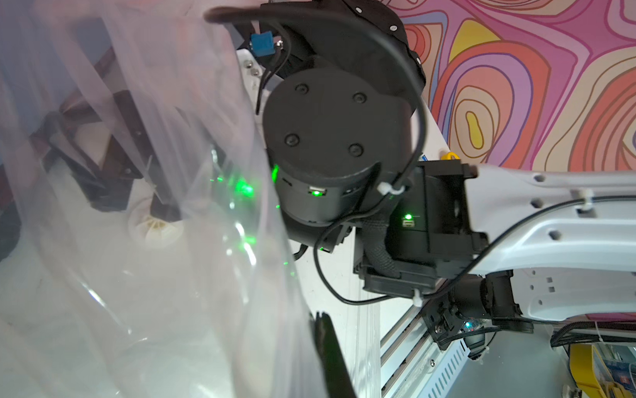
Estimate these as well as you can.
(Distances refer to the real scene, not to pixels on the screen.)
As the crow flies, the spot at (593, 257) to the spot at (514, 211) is 2in.
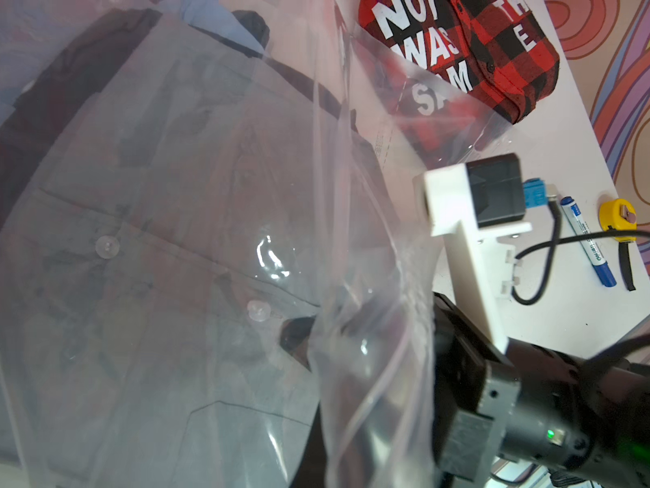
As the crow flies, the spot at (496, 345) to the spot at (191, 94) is 12in.
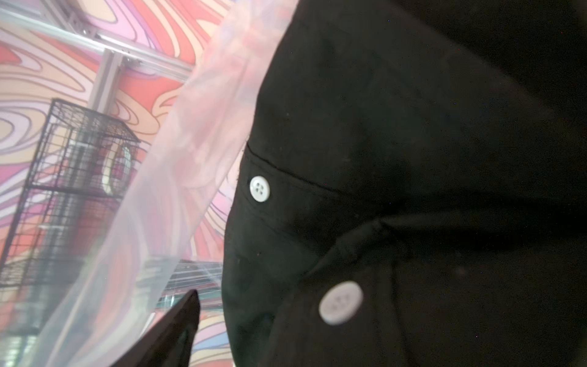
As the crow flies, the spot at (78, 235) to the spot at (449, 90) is 23in.
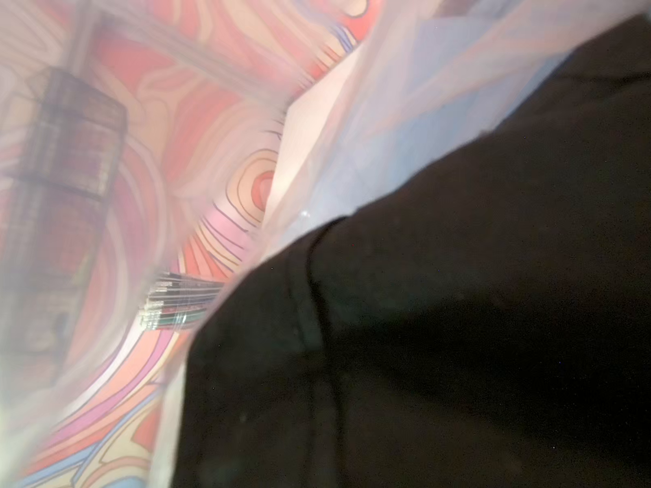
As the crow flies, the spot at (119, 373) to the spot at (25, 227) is 11in.
